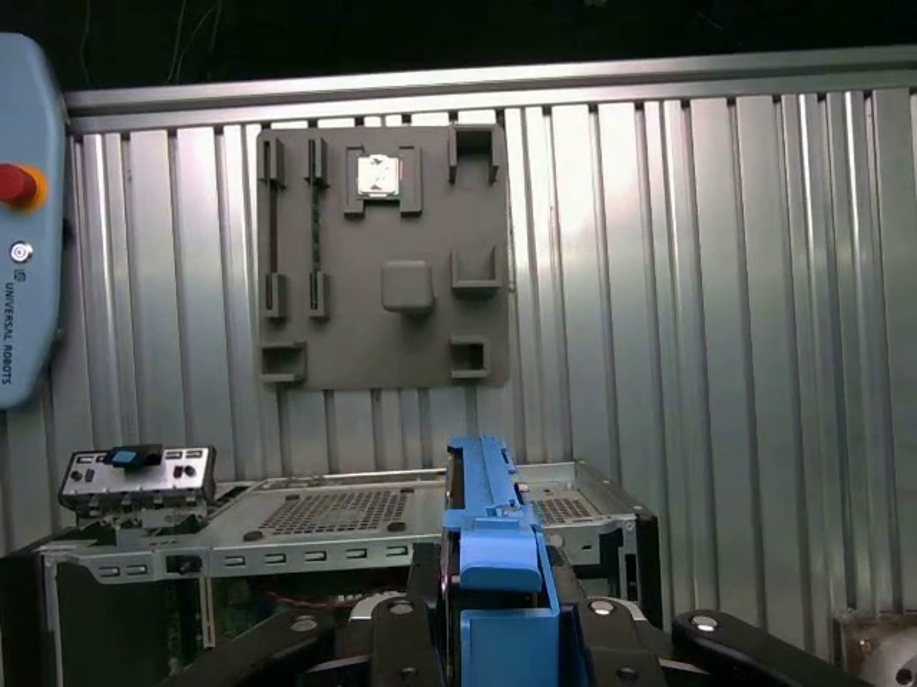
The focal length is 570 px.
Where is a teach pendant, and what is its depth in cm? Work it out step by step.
Pixel: (23, 229)
Edges: (33, 40), (33, 391)
Apparent size = 391 - 40 = 351 px
Actual size: about 27.8 cm
Depth = focal length * actual size / apparent size = 570 * 27.8 / 351 = 45.1 cm
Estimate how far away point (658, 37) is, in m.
1.32
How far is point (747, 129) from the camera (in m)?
0.49
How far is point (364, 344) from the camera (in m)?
0.47
